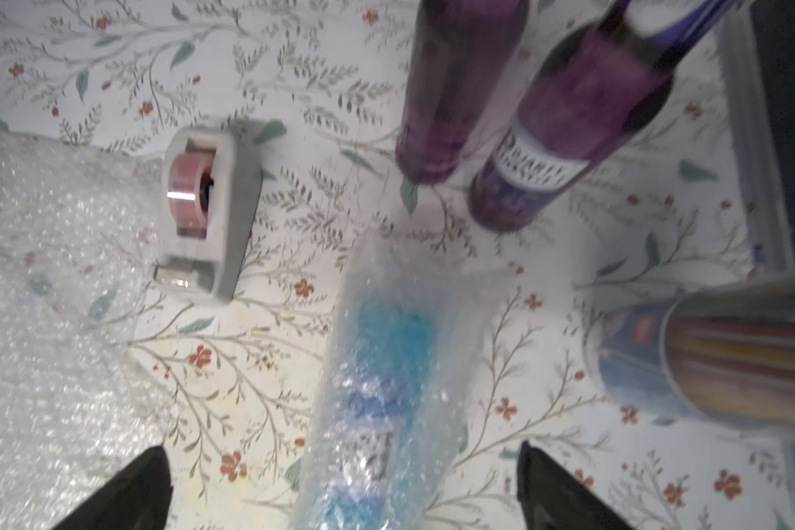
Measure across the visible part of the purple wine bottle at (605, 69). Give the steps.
True span: about 4.8 cm
Opposite edges: (570, 34), (653, 117)
Span in pixels = sqrt((653 - 570)^2 + (117 - 34)^2) = 117 px
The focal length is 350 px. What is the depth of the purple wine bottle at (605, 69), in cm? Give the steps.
Depth = focal length * true span / span in pixels = 350 * 4.8 / 117 = 14.4 cm
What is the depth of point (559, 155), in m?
0.18
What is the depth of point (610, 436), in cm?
24.3
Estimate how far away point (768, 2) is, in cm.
32.7
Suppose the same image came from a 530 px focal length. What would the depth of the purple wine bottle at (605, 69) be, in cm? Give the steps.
Depth = focal length * true span / span in pixels = 530 * 4.8 / 117 = 21.7 cm
